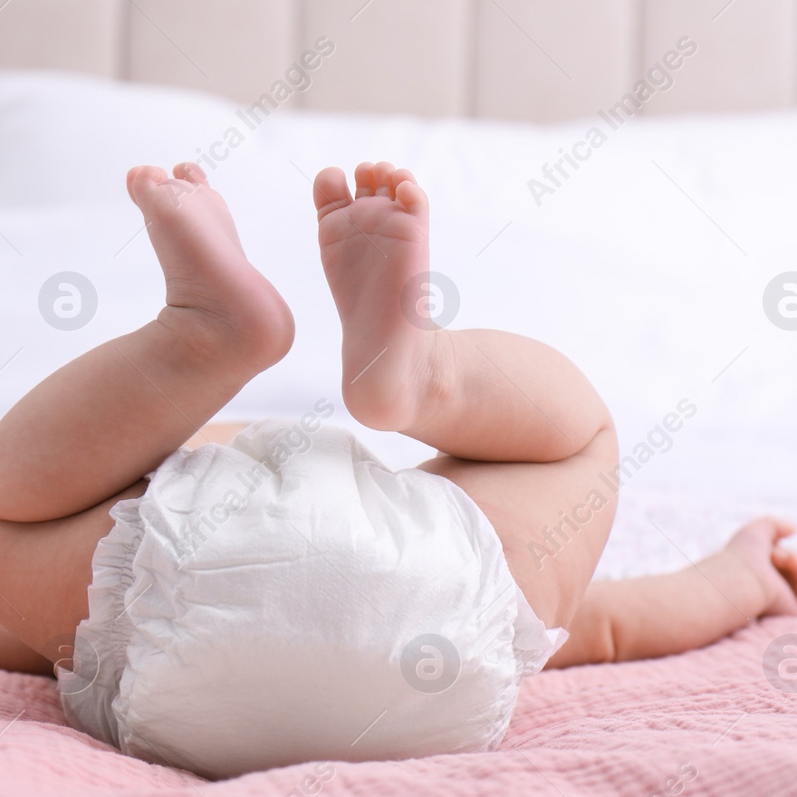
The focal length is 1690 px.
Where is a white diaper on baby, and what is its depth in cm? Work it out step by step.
Pixel: (298, 613)
Opposite edges: (81, 626), (559, 630)
Size in pixels = sqrt((559 - 81)^2 + (630 - 626)^2) = 478 px
Physical size ≈ 16.2 cm
Depth = focal length * physical size / size in pixels = 1690 * 16.2 / 478 = 57.3 cm
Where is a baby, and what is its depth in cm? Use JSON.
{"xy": [291, 545], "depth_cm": 55.9}
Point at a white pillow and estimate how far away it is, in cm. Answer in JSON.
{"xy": [573, 234], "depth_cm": 119.4}
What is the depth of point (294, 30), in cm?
140.4
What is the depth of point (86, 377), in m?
0.605
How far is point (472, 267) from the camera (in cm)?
111.9
